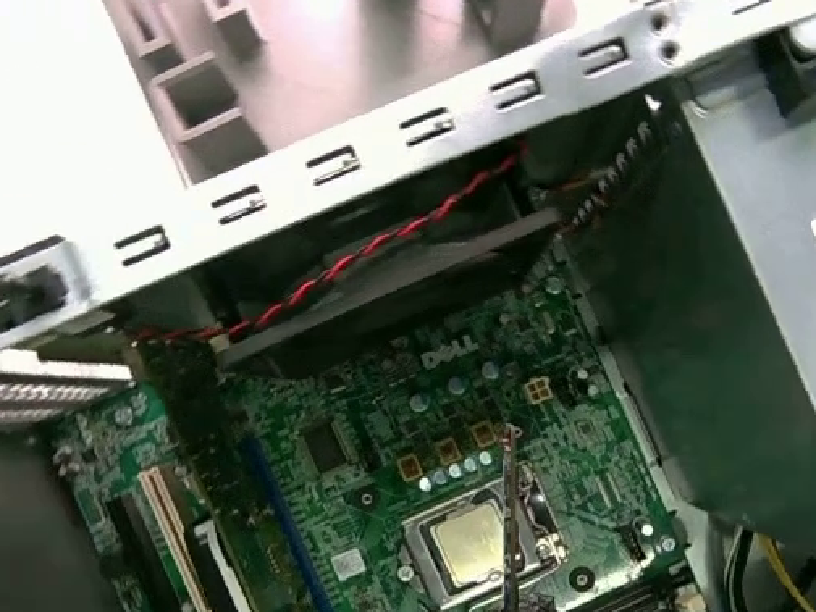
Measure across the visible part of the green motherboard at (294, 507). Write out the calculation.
True size ~ 24.5 cm
Edge pixels: (110, 575), (617, 390)
Size in the image = sqrt((617 - 110)**2 + (575 - 390)**2) = 540 px
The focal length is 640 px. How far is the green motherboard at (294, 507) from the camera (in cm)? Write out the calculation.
Depth = focal length * true size / size in the image = 640 * 24.5 / 540 = 29.0 cm
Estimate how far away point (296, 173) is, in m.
0.14
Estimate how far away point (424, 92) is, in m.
0.14
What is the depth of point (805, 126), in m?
0.16
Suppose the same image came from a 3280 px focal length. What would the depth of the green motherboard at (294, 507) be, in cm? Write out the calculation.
Depth = focal length * true size / size in the image = 3280 * 24.5 / 540 = 148.8 cm
